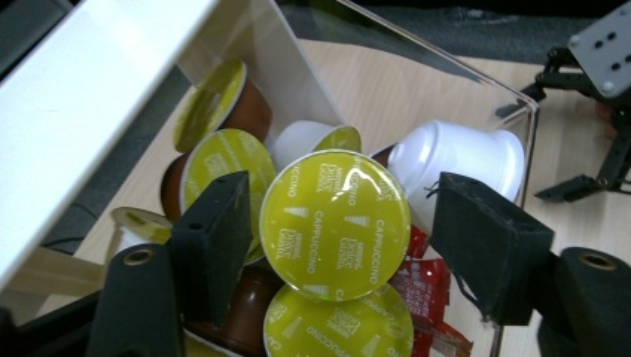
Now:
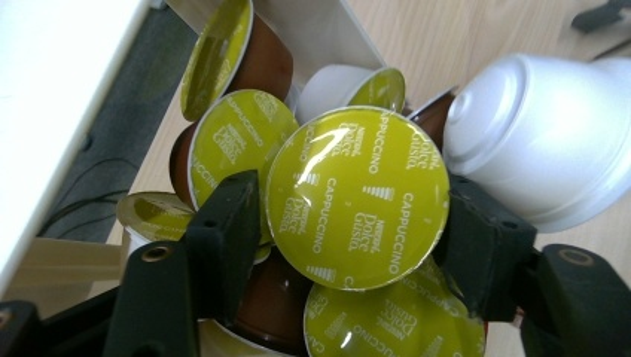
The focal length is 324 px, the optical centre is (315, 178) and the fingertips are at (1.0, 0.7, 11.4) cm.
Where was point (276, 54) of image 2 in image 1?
[259, 107]
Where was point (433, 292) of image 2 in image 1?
[375, 301]
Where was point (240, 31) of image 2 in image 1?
[233, 86]
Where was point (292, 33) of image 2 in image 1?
[273, 93]
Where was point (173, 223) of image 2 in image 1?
[160, 233]
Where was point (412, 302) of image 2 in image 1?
[357, 309]
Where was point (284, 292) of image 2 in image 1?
[249, 304]
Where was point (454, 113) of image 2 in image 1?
[392, 158]
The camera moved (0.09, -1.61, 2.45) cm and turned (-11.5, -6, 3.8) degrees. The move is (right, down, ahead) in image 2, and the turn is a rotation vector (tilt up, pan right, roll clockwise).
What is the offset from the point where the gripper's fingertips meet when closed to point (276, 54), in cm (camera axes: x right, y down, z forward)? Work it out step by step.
Same point in image 1: (259, 107)
Lens distortion: small
With the camera's turn undone = (259, 107) rotated by (11.5, 6, -3.8) degrees = (284, 39)
Parallax in y = 39 − 54 = -15 px
Pixels from centre = 39 − 178 = -139 px
Depth = (focal length × move down − pixels from centre × move ahead) / parallax = (324 × (-1.61) − (-139) × 2.45) / (-15) = (-521.64 − (-340.55)) / (-15) = -181.09 / (-15) = 12.1 cm
Right of the camera = (x − centre x) × depth / focal length = (276 − 315) × 12.1 / 324 = -1.5 cm
Down from the camera = (y − centre y) × depth / focal length = (54 − 178) × 12.1 / 324 = -4.6 cm
Offset = (right, down, depth) − fingertips = (-1.5, -4.6, 12.1) − (1.0, 0.7, 11.4) = (-2.5, -5.3, 0.7) cm
Between the fingers? no
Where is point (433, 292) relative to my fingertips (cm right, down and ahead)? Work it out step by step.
Same point in image 1: (375, 301)
Lens distortion: small
With the camera's turn undone = (375, 301) rotated by (11.5, 6, -3.8) degrees = (413, 228)
Parallax in y = 228 − 292 = -64 px
Pixels from centre = 228 − 178 = 50 px
Depth = (focal length × move down − pixels from centre × move ahead) / parallax = (324 × (-1.61) − 50 × 2.45) / (-64) = (-521.64 − 122.5) / (-64) = -644.14 / (-64) = 10.1 cm
Right of the camera = (x − centre x) × depth / focal length = (433 − 315) × 10.1 / 324 = 3.7 cm
Down from the camera = (y − centre y) × depth / focal length = (292 − 178) × 10.1 / 324 = 3.6 cm
Offset = (right, down, depth) − fingertips = (3.7, 3.6, 10.1) − (1.0, 0.7, 11.4) = (2.7, 2.9, -1.3) cm
Between the fingers? no
